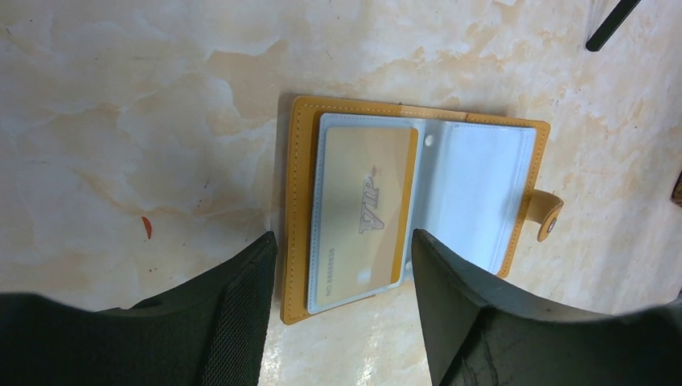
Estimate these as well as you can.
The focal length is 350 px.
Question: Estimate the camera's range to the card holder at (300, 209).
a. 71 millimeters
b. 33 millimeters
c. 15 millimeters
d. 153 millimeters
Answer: d.

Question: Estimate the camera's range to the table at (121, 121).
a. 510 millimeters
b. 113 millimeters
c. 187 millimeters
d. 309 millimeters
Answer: b.

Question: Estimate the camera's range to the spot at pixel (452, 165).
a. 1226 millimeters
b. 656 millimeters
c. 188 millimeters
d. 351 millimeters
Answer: c.

